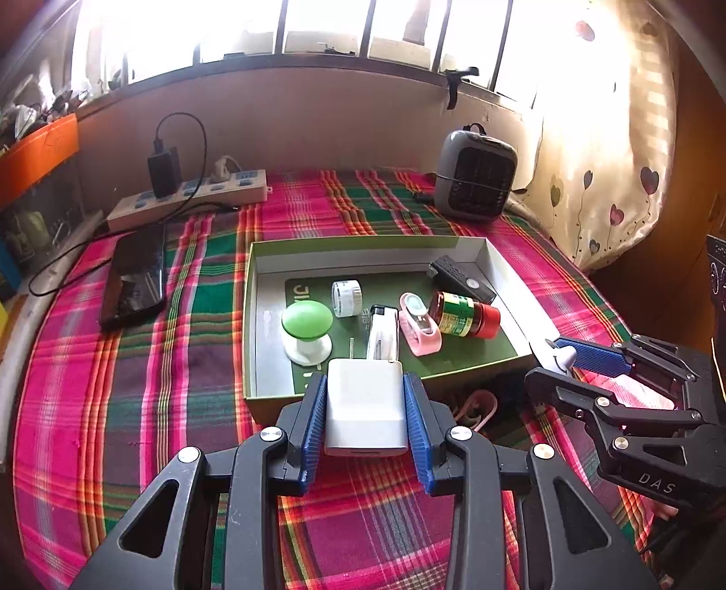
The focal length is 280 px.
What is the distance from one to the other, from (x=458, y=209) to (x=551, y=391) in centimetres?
31.4

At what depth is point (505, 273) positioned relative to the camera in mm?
256

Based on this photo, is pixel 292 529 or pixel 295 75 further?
pixel 295 75

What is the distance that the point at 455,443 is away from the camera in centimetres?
7.4

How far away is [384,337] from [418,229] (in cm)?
19.6

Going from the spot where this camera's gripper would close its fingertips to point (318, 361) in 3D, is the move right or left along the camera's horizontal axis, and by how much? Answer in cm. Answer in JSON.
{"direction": "left", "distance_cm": 3.0}

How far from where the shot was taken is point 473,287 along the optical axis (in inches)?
9.29

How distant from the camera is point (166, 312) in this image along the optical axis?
0.658ft

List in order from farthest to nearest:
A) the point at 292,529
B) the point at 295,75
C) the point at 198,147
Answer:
the point at 198,147 → the point at 295,75 → the point at 292,529

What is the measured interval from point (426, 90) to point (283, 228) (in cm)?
37.5

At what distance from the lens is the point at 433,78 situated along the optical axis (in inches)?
14.61

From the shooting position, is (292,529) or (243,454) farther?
(292,529)

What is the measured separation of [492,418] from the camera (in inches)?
6.95

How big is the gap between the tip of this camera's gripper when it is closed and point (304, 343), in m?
0.068

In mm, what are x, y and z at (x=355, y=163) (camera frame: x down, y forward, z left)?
(-268, 467, 12)

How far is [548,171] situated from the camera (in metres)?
0.478

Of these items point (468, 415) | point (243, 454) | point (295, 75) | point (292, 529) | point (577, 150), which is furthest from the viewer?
point (577, 150)

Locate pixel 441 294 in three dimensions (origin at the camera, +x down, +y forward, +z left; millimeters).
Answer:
(-10, 209, -61)

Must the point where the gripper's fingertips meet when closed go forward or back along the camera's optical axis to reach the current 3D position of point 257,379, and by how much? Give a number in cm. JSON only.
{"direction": "forward", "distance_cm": 4.2}

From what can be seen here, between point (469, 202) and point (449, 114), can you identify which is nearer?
point (469, 202)

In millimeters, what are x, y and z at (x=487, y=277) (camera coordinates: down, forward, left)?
(-34, 286, -138)

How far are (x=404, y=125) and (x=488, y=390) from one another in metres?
0.467

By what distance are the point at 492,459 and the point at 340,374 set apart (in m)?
0.068

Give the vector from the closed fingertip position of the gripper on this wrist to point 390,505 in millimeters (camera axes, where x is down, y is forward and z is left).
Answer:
(79, 1, -17)

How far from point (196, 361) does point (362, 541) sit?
0.535 feet

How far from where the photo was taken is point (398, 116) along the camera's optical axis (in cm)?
41.6

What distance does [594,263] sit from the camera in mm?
471
